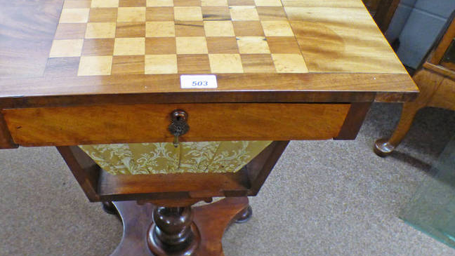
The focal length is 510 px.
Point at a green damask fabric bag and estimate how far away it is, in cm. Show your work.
Pixel: (175, 156)
Opposite edges: (82, 149), (270, 142)
Size in the image = sqrt((270 - 82)^2 + (149 - 142)^2) = 188 px
Physical size ≈ 29.3 cm
Depth = focal length * physical size / size in the image = 510 * 29.3 / 188 = 79.5 cm
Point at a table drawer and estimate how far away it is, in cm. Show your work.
Pixel: (160, 120)
Opposite edges: (8, 125), (345, 117)
Size in the image = sqrt((345 - 8)^2 + (125 - 117)^2) = 337 px
Physical size ≈ 43.9 cm
Depth = focal length * physical size / size in the image = 510 * 43.9 / 337 = 66.4 cm
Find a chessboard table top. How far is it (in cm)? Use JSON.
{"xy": [169, 31], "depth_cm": 70.2}
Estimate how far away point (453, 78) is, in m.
1.081
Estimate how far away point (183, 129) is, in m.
0.676
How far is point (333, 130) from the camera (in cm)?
68.5
